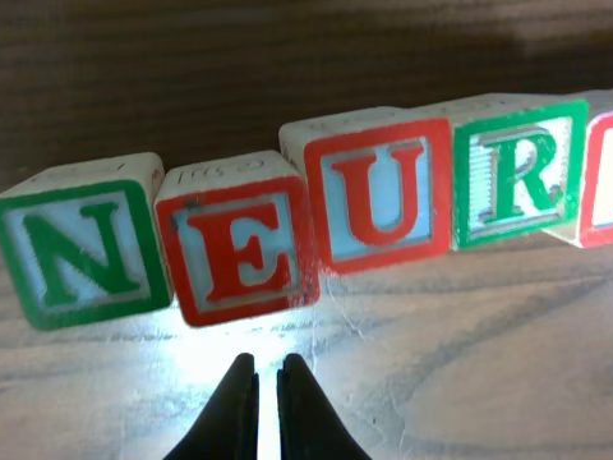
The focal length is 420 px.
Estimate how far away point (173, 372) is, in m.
0.13
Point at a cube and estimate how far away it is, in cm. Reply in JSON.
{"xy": [73, 222], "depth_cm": 7.8}
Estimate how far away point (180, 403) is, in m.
0.13
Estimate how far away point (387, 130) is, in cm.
8.0
